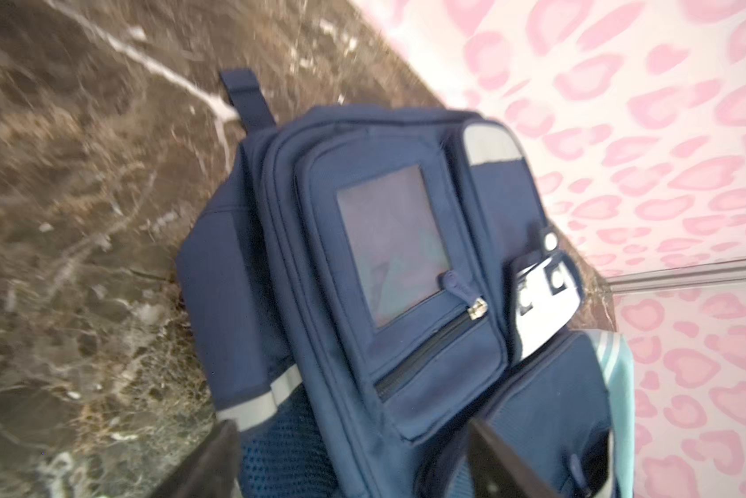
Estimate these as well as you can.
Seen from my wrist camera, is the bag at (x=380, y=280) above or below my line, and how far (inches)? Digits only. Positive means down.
-0.3
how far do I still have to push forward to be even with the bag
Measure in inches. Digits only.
3.2
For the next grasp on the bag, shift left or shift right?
right
